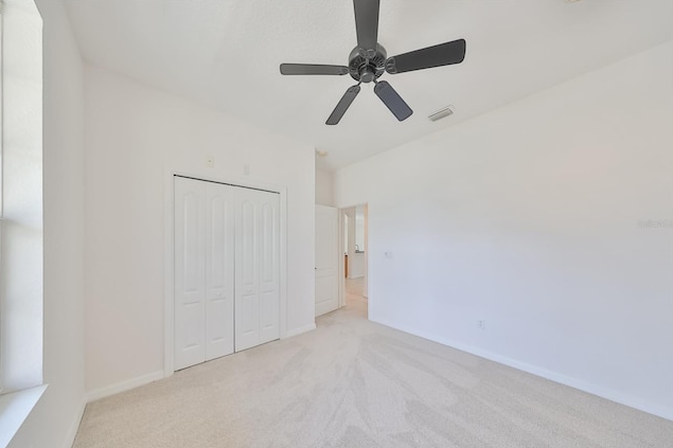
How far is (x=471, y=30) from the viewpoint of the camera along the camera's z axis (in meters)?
1.79

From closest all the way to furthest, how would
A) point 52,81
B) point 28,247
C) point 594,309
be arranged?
point 28,247 → point 52,81 → point 594,309

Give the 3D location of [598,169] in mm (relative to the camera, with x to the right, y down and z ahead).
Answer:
(2364, -486, 2196)

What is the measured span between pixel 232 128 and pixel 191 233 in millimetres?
1353

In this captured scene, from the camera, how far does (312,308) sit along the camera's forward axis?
147 inches

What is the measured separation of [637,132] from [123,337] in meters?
4.81

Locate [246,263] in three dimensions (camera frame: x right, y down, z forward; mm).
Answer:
(-1132, 495, 3024)

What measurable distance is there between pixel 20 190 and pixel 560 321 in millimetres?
4015

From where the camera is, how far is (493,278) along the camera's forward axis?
9.23 ft

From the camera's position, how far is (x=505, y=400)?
2063mm

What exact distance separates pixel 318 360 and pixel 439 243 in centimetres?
213

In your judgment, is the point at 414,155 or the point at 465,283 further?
the point at 414,155

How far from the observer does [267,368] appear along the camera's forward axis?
101 inches

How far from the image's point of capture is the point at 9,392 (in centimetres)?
109

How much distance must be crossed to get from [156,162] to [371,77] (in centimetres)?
222

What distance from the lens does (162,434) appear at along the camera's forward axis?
1686mm

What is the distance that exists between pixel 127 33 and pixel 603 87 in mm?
3993

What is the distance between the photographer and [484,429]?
69.0 inches

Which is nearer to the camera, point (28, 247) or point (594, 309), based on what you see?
point (28, 247)

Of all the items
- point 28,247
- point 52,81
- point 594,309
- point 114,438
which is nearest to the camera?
point 28,247

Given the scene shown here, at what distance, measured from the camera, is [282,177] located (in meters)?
3.44

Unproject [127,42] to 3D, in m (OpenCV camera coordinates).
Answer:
(-1.65, -1.43, 1.90)
